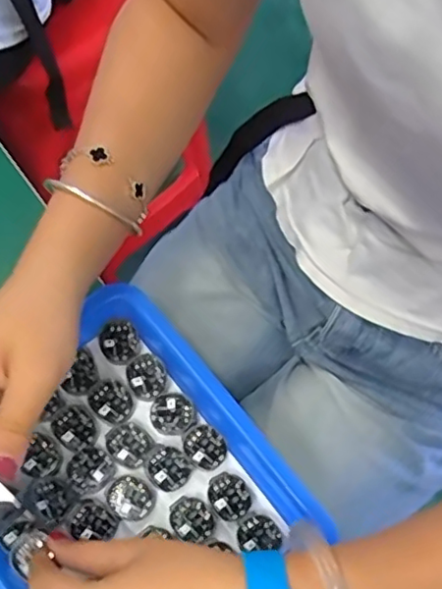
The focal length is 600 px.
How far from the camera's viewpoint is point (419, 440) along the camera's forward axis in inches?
19.01

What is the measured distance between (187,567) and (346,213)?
0.271m

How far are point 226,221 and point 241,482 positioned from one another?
0.844 feet

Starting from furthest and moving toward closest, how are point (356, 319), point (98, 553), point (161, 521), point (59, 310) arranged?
point (356, 319) > point (161, 521) > point (59, 310) > point (98, 553)

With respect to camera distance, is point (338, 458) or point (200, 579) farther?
point (338, 458)

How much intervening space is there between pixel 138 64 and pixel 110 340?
16.1cm

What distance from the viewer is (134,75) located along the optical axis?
14.67 inches

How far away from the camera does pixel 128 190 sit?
1.175 ft

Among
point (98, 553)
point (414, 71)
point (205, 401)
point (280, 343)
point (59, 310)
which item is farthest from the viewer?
point (280, 343)

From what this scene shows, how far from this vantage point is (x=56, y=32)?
31.01 inches

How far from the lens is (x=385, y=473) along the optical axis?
18.91 inches

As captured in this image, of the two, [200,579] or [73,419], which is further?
[73,419]

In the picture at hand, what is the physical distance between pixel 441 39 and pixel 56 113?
63.0 cm

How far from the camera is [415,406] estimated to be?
1.578 ft

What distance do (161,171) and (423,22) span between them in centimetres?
18.6

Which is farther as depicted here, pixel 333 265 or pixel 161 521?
pixel 333 265

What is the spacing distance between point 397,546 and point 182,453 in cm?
13.7

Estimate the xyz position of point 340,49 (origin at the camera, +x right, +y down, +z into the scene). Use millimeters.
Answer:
(51, -102, 280)

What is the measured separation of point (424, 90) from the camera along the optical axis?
0.841ft

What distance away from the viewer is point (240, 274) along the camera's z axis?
522 mm

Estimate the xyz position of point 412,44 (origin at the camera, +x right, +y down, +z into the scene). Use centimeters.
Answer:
(7.4, -9.3, 25.0)

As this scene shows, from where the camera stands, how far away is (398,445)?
1.580 ft

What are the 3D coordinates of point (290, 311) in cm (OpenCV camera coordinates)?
(6.0, 1.7, 52.4)
